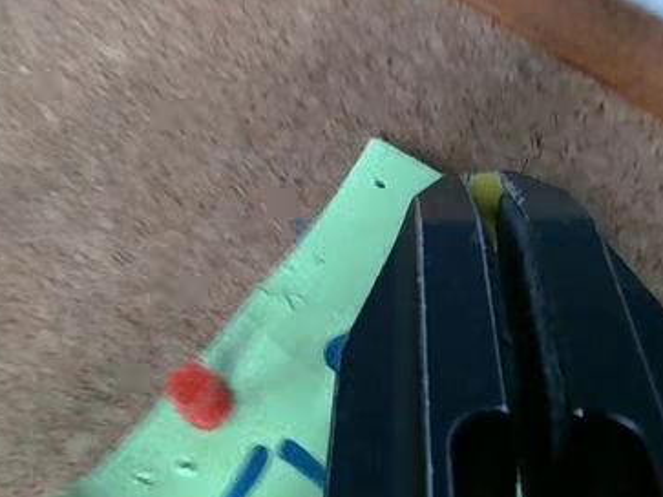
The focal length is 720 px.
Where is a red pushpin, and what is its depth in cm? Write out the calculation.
Location: (198, 391)
Edges: (175, 370), (225, 421)
Span in pixels = sqrt((225 - 175)^2 + (421 - 370)^2) = 71 px
Actual span ≈ 1.1 cm
Distance = focal length * actual span / span in pixels = 720 * 1.1 / 71 = 11.2 cm
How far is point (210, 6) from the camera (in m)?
0.140
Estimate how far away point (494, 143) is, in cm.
12.5
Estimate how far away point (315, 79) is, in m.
0.131
